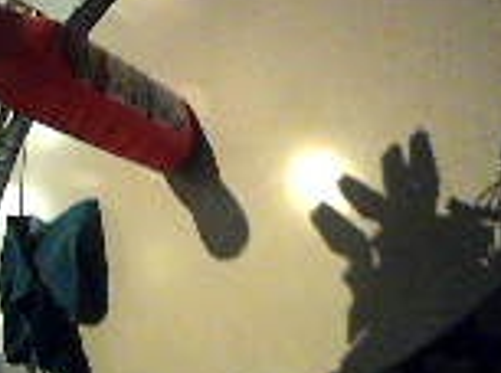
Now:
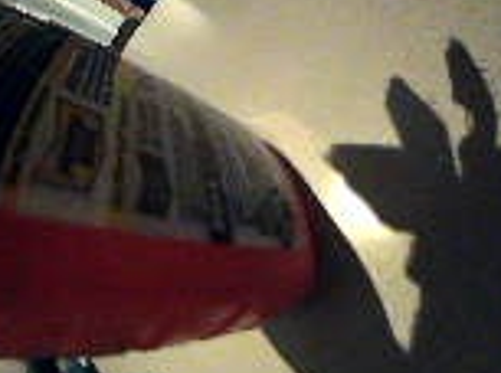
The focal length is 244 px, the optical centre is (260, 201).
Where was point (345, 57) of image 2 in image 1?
[188, 49]
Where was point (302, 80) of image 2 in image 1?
[172, 59]
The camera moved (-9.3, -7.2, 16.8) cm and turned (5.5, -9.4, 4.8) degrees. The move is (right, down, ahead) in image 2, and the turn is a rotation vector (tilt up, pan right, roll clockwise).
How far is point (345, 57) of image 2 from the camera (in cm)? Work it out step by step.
In image 1: (188, 49)
Lens distortion: too large to triangulate
Depth by eye ≈ 10.3 cm
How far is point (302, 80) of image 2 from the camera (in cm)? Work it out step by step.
In image 1: (172, 59)
Lens distortion: too large to triangulate
Depth by eye ≈ 11.5 cm
